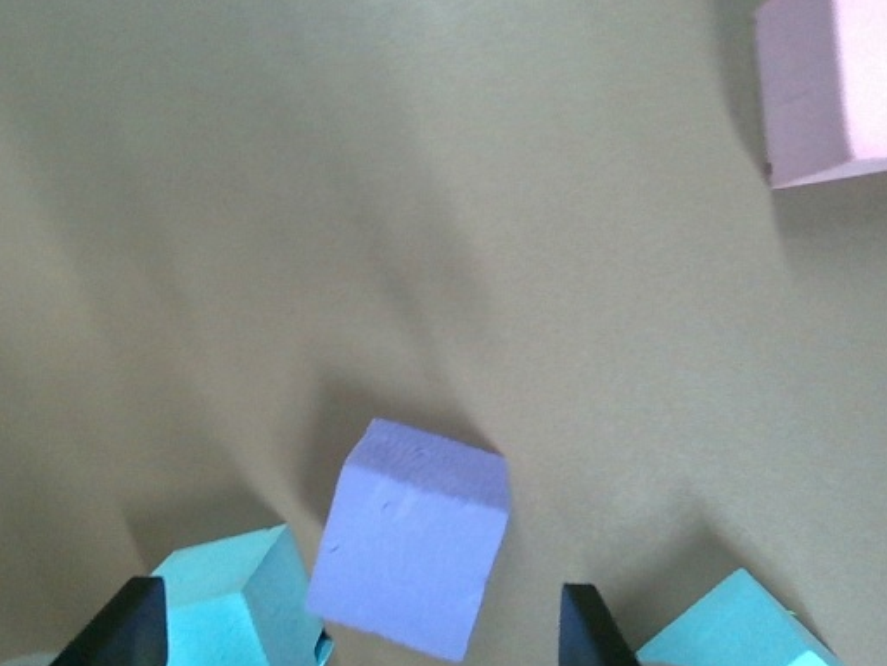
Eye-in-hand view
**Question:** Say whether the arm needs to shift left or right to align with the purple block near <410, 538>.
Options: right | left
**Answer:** right

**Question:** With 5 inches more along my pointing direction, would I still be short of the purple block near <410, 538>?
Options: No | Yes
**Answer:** No

